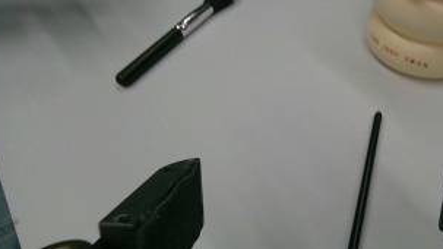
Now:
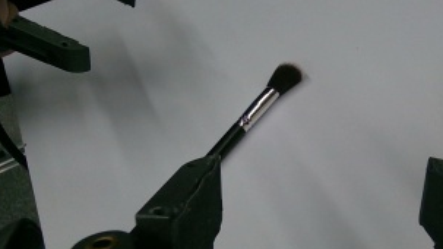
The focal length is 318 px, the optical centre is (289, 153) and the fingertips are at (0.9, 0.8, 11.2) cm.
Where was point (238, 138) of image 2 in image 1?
[175, 41]
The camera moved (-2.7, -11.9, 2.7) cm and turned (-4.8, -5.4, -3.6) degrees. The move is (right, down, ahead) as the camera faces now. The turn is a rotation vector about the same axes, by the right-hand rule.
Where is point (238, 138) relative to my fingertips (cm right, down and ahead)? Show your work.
Same point in image 1: (175, 41)
Lens distortion: small
Without the rotation = (175, 41) rotated by (4.8, 5.4, 3.6) degrees = (213, 8)
Disparity in y = 8 - 138 = -130 px
Pixels from centre = 8 - 153 = -145 px
Depth = (focal length * move down - pixels from centre * move ahead) / disparity = (318 * (-11.9) - (-145) * 2.7) / (-130) = (-3784.2 - (-391.5)) / (-130) = -3392.7 / (-130) = 26.1 cm
Right of the camera = (x - centre x) * depth / focal length = (238 - 289) * 26.1 / 318 = -4.2 cm
Down from the camera = (y - centre y) * depth / focal length = (138 - 153) * 26.1 / 318 = -1.2 cm
Offset = (right, down, depth) - fingertips = (-4.2, -1.2, 26.1) - (0.9, 0.8, 11.2) = (-5.1, -2.0, 14.9) cm
Between the fingers? no
